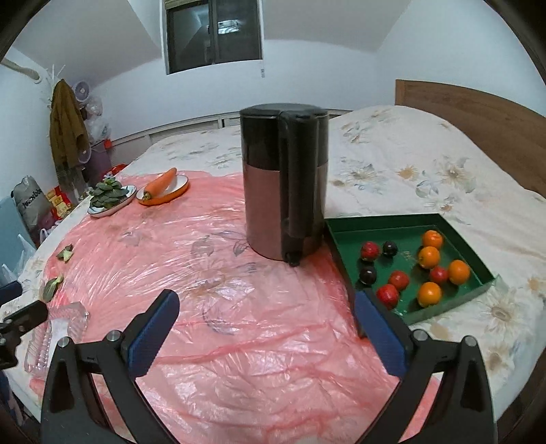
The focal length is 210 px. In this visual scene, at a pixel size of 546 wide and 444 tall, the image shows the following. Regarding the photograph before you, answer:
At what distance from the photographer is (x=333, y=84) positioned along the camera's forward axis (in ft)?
5.284

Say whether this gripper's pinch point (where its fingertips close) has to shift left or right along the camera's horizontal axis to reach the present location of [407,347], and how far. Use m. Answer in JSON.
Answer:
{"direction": "right", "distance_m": 0.050}

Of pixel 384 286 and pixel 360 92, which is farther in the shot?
pixel 360 92

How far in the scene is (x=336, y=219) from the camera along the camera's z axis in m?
0.373

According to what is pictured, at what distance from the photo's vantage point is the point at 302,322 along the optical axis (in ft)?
0.756

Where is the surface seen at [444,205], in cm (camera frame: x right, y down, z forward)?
(48.5, -6.4, 42.2)

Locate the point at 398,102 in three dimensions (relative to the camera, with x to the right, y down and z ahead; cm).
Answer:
(109.7, -106.2, 127.0)

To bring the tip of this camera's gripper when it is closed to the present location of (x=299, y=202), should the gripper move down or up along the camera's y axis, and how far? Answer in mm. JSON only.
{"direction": "up", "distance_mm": 66}

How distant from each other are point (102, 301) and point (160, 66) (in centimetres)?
217.2

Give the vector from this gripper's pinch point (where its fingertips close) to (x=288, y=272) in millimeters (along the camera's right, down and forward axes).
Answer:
(31, 30, 186)

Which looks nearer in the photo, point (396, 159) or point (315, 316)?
point (315, 316)

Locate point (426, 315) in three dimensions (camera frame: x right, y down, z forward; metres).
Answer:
(0.212, 0.115, 0.203)

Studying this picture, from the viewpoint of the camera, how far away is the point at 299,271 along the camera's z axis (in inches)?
12.38

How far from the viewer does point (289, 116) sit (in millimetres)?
188

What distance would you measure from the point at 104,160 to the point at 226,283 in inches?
91.97

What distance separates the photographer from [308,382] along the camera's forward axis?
6.39 inches

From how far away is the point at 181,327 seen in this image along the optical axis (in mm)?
228

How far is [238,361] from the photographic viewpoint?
0.609 ft

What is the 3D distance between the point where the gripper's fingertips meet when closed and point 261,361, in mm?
115

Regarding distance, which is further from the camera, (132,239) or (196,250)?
(132,239)

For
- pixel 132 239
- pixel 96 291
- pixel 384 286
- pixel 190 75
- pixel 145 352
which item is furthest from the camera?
pixel 190 75

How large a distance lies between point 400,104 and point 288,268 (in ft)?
5.893

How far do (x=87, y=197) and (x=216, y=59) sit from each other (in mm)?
1689

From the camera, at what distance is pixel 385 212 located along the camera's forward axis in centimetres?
42.2

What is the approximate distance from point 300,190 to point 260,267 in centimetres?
15.5

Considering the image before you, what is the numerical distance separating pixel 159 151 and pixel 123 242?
0.866m

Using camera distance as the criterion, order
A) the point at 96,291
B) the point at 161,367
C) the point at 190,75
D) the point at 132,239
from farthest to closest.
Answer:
1. the point at 190,75
2. the point at 132,239
3. the point at 96,291
4. the point at 161,367
